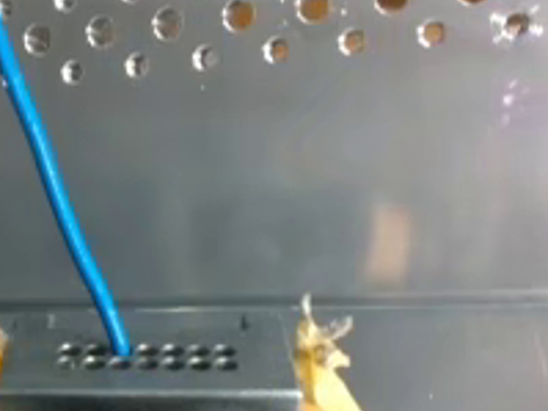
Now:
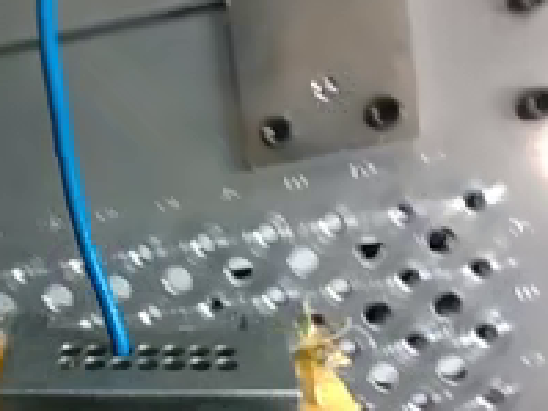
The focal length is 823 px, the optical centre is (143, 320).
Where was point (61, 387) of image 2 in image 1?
moved
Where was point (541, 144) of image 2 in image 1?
out of view
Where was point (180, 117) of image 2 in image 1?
out of view
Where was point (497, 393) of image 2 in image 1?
out of view
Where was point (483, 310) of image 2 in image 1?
out of view
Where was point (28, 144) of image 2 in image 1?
out of view
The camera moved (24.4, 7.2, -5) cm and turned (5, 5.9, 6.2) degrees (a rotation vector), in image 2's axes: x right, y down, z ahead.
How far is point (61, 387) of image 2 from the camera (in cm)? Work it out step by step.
Match in image 1: it moved, so can't triangulate
Depth ≈ 11.6 cm
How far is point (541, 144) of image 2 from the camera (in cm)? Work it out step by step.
Match in image 1: out of view, so can't triangulate
Depth ≈ 23.7 cm
